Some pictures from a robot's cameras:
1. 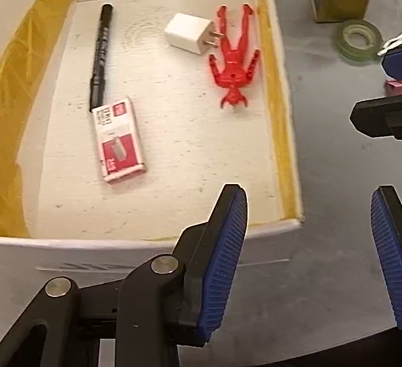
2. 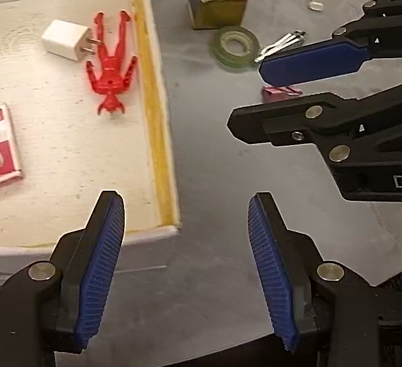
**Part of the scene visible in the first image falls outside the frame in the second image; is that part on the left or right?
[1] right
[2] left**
2

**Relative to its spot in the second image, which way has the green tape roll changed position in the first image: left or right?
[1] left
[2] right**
2

